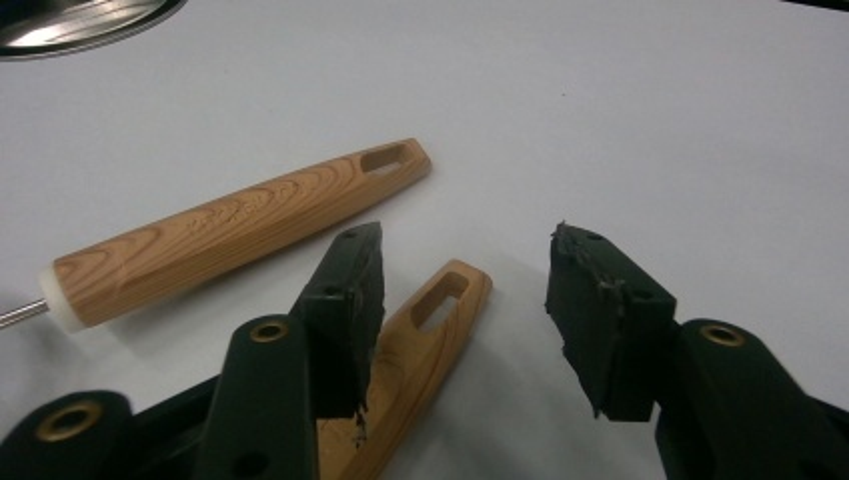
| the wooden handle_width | 21 mm. |
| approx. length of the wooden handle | 123 mm. |
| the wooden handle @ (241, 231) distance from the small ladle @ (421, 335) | 63 mm. |
